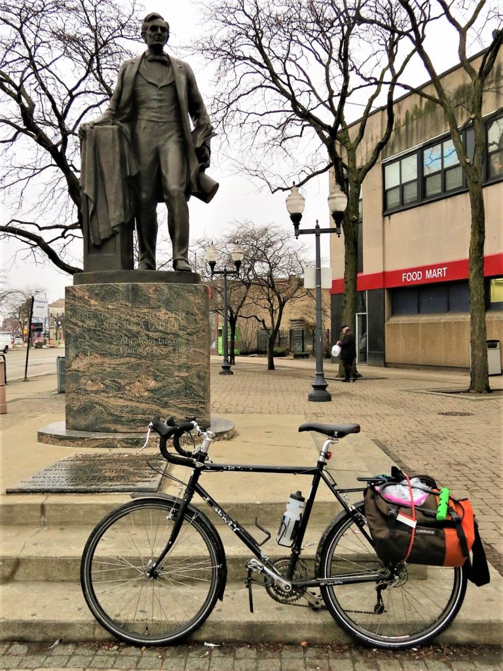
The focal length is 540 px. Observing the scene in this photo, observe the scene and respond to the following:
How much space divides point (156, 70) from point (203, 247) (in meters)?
24.5

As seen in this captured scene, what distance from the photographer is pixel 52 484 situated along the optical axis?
4023 mm

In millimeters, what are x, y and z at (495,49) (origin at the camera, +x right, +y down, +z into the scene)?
(5940, -6960, 13070)

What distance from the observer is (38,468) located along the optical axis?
4645 millimetres

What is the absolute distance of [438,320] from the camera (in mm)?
21016

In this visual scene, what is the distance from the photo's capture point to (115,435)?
5422 mm

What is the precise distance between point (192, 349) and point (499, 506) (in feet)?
10.9

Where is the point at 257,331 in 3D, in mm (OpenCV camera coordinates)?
(540, -312, 46562)

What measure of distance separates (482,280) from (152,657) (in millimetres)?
12453

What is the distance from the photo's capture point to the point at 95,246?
19.6 ft

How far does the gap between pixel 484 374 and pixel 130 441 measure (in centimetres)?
1067

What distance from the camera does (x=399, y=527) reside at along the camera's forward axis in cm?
257

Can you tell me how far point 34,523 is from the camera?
3.77 m

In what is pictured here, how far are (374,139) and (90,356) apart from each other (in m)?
23.0

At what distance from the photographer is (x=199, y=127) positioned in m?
6.18

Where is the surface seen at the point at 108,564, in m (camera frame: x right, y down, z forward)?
(-0.81, 1.29, 3.04)

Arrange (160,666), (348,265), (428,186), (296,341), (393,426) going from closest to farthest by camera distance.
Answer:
(160,666) < (393,426) < (348,265) < (428,186) < (296,341)

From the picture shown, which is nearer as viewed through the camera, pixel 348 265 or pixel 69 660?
pixel 69 660

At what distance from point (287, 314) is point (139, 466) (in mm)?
42799

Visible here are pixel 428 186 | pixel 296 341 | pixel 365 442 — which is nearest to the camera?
pixel 365 442

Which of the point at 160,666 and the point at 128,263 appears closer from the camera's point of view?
the point at 160,666

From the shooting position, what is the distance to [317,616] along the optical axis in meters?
3.04

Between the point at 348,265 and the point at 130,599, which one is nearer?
the point at 130,599
